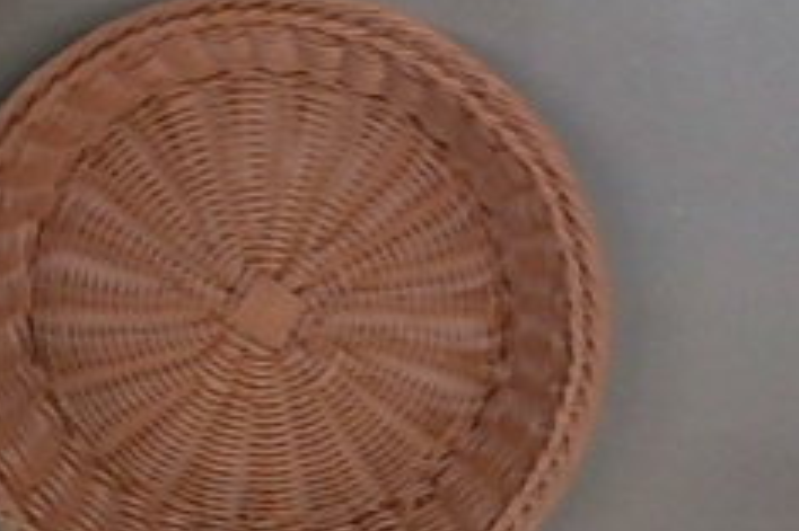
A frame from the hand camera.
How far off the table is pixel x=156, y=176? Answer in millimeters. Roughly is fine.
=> It's 16 mm up.
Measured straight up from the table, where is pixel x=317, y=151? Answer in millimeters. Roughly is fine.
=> Its height is 19 mm.
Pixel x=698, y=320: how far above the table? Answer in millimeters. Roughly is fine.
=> It's 0 mm up.
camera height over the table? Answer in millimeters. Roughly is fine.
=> It's 594 mm up.
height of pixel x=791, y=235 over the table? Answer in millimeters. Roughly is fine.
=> Its height is 0 mm.
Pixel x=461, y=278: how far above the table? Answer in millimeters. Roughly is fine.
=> It's 17 mm up.
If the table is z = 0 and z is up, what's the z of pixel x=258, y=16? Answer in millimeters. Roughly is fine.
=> It's 51 mm up.
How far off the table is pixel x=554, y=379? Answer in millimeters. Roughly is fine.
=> It's 46 mm up.
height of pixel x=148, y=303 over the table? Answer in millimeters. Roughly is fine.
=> It's 16 mm up.
